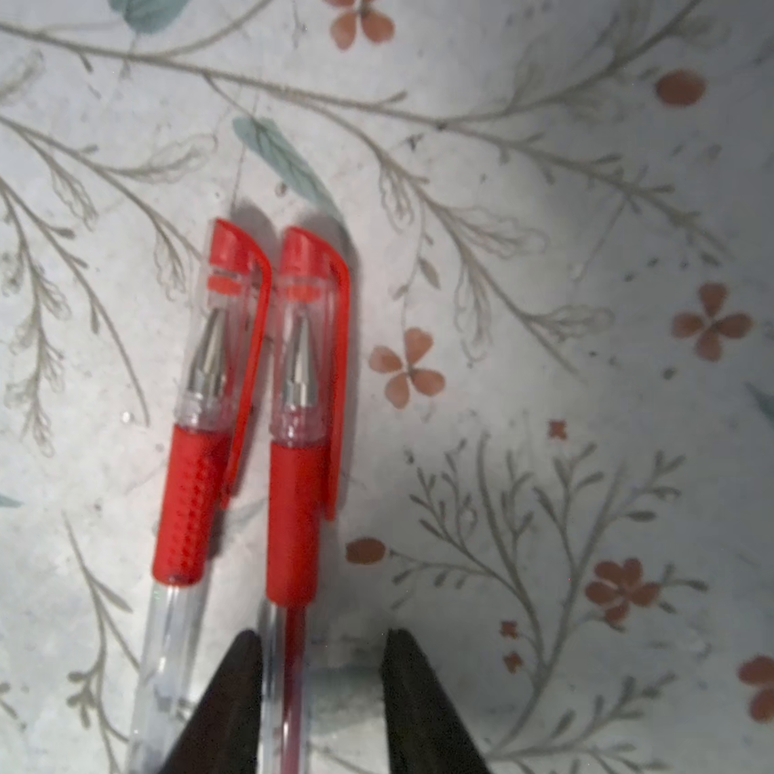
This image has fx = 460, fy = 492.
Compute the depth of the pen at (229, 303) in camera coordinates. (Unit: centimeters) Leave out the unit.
8.6
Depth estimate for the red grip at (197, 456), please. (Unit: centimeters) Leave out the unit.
8.7
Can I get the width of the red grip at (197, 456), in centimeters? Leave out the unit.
1.0
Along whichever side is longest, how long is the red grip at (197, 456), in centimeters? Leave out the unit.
2.9
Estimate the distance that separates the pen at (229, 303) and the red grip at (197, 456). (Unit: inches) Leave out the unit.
1.1
